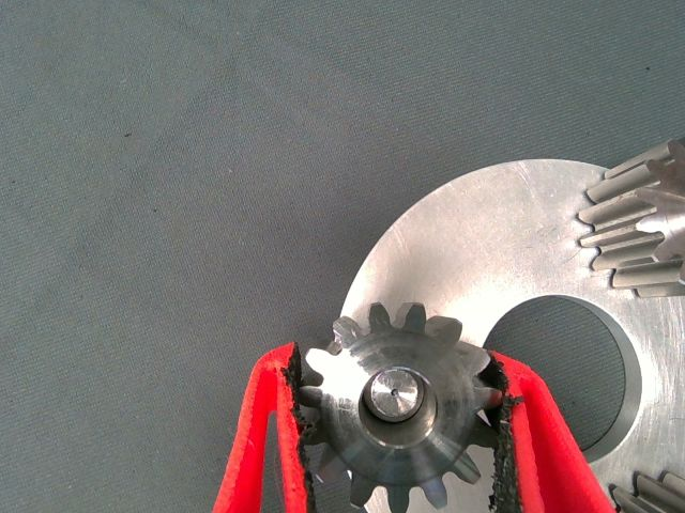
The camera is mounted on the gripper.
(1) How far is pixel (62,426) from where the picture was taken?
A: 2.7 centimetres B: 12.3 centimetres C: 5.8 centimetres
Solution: B
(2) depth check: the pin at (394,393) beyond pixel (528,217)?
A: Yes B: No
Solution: B
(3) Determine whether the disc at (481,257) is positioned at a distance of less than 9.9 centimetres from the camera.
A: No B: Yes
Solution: A
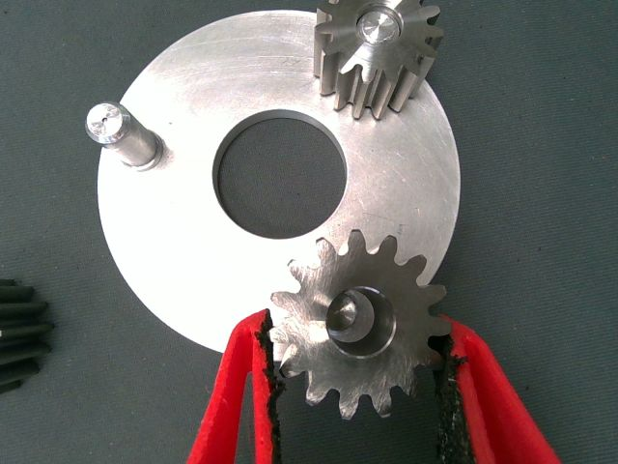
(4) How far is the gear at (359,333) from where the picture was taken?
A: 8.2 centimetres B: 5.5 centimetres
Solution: A
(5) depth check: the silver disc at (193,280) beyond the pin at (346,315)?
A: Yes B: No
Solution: A
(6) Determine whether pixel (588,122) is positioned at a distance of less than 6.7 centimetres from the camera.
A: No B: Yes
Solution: A
